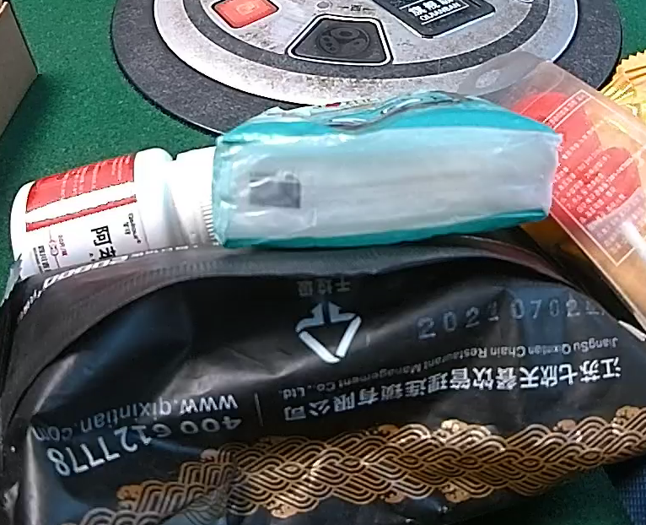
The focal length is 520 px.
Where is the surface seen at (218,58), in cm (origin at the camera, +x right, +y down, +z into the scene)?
(-3.8, -7.2, 17.2)

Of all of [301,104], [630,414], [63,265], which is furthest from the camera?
[301,104]

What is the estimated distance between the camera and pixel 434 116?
0.074 metres

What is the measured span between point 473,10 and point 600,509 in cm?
17.7

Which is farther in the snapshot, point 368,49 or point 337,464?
point 368,49

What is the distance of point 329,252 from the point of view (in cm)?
7.4

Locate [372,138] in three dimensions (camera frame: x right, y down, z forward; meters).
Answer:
(0.007, -0.017, 0.071)

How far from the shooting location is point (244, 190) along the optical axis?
0.071m

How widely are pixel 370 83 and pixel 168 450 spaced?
13.1 cm

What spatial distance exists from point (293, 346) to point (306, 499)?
0.024 meters

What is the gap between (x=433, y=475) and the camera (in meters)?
0.072

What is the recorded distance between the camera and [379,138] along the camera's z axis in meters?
0.071

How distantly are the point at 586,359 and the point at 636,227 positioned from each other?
3.3 centimetres

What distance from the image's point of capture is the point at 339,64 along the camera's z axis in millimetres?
166

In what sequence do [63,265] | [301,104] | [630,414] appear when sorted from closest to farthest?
[630,414] < [63,265] < [301,104]

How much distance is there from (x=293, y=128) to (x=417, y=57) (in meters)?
0.113

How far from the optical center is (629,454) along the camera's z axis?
7.0 cm

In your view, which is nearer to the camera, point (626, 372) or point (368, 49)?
point (626, 372)

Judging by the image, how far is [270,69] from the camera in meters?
0.167

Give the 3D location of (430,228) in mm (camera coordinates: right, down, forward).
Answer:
(16, -5, 74)

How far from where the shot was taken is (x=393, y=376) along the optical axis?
71 millimetres

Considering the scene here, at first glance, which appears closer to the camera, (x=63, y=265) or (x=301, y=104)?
(x=63, y=265)
